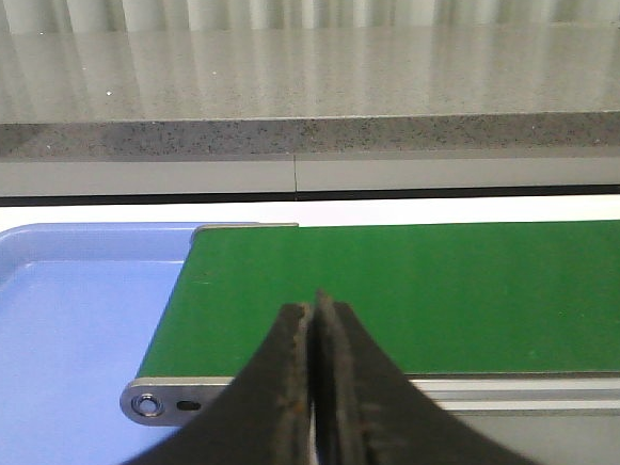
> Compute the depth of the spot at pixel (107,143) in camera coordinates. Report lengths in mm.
approx. 537 millimetres
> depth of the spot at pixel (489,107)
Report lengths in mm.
approx. 530 millimetres
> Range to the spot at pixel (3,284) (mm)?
approx. 442 millimetres
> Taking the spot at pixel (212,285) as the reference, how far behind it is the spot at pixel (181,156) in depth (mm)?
approx. 219 millimetres
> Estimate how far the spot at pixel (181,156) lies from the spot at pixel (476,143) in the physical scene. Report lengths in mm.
approx. 303 millimetres
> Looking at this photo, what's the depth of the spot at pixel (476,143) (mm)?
approx. 531 millimetres
